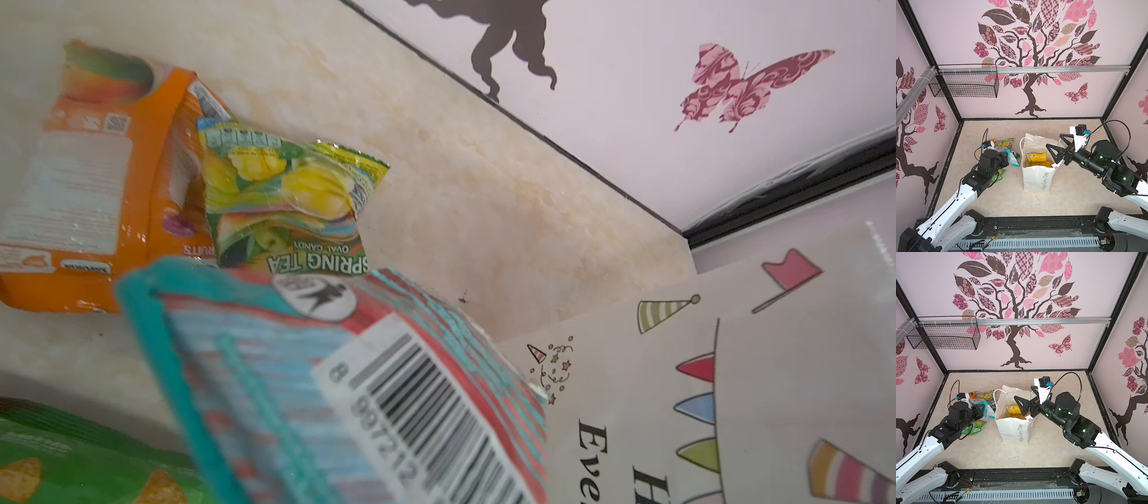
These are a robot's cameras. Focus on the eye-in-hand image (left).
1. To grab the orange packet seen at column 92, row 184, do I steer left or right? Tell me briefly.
It's left for the orange packet seen at column 92, row 184.
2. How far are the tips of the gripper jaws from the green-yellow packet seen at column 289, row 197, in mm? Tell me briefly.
Around 188 mm to the green-yellow packet seen at column 289, row 197.
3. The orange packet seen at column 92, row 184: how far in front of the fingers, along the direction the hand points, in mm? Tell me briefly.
144 mm forward.
